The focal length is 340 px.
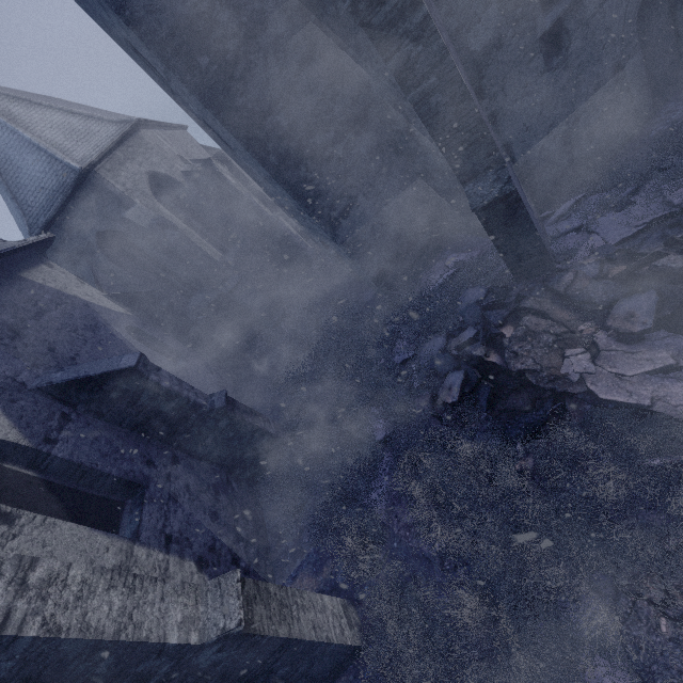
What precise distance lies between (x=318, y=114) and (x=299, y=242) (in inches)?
301

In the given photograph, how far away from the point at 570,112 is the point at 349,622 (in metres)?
8.87

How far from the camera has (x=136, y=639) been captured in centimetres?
309

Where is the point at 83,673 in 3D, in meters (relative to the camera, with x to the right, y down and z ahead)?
(-2.27, 2.93, 3.01)

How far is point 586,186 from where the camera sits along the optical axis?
20.5 ft

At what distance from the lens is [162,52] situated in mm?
5699

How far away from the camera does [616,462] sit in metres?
3.63

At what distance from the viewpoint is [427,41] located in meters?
3.90

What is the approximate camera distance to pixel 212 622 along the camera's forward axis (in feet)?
11.7

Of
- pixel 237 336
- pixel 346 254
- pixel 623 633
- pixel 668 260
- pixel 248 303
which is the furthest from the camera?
pixel 237 336

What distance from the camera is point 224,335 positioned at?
1358 cm

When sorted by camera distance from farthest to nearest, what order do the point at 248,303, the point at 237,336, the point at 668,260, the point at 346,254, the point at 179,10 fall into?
the point at 237,336, the point at 248,303, the point at 346,254, the point at 179,10, the point at 668,260

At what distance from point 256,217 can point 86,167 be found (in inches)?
214

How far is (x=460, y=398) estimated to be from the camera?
17.7ft

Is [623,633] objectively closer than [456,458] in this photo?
Yes

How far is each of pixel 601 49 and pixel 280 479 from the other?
32.7 ft

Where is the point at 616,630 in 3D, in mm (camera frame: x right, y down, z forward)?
(2416, 2538, 3002)

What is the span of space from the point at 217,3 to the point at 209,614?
28.9 feet

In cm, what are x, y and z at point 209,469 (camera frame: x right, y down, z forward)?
(-292, 282, 755)

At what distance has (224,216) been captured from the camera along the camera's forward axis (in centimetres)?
1342

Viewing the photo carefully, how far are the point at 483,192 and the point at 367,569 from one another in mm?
5650

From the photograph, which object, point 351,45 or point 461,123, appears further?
point 351,45
